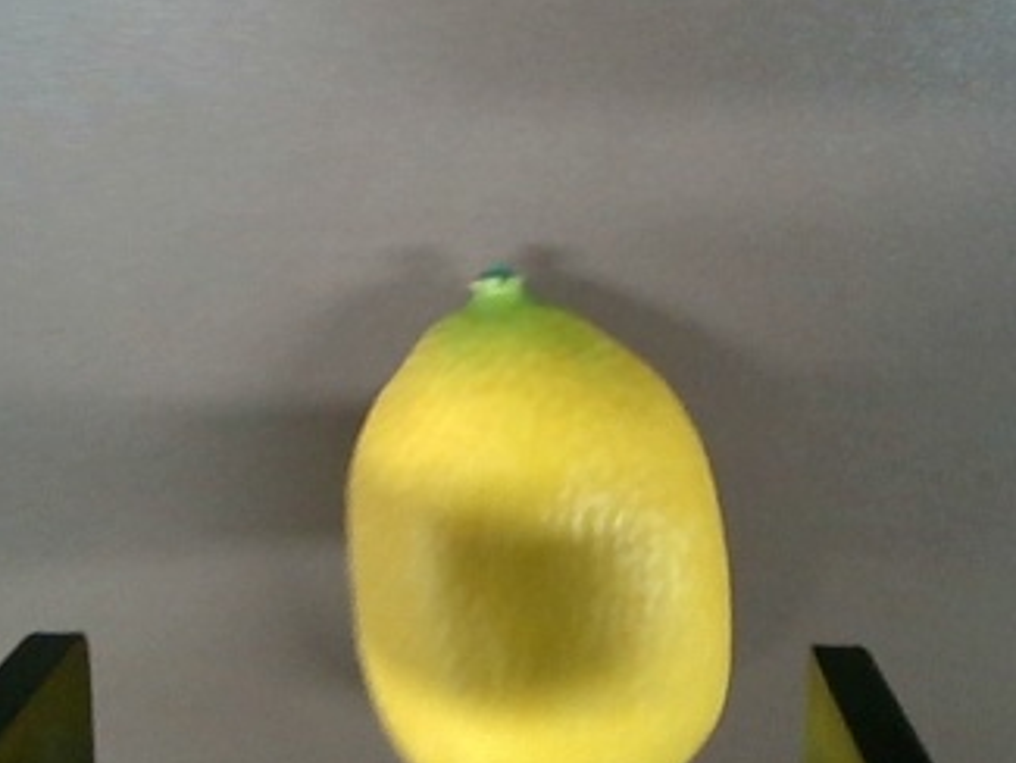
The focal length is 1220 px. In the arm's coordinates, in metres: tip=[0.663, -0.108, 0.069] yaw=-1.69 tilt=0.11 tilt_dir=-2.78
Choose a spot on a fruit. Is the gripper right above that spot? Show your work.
Fruit: pixel (542, 564)
Spot straight below the gripper: (451, 632)
Gap right in the picture ≈ 0.014 m
Gap up in the picture ≈ 0.011 m
Picture right, in the arm's axes = (cos(yaw), sin(yaw)) = (cos(-1.69), sin(-1.69)) = (-0.119, -0.993)
Picture up, in the arm's axes = (-sin(yaw), cos(yaw)) = (0.993, -0.119)
Move = gap right × picture right + gap up × picture up = 0.014 × (-0.119, -0.993) + 0.011 × (0.993, -0.119) = (0.009, -0.015) m
New position = tip + move = (0.663, -0.108) + (0.009, -0.015) = (0.672, -0.123) m
Distance to move = √(0.009² + (-0.015)²) = 0.017 m
Lined up (within 0.02 m)? 0.017 < 0.02, so yes
